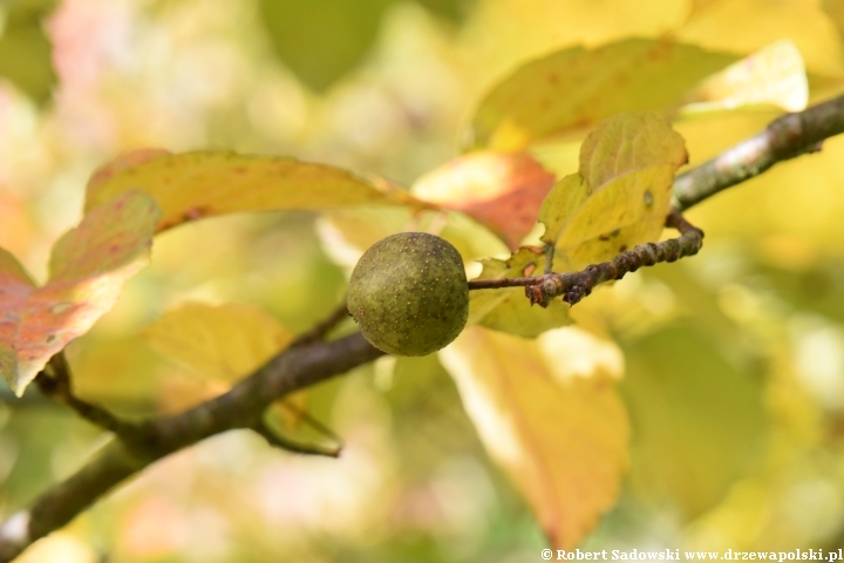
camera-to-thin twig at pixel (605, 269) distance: 22.3cm
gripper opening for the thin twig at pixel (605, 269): 0.3cm
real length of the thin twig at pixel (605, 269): 4.2cm
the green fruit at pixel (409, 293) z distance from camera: 21.5cm
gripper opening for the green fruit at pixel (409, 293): 2.1cm
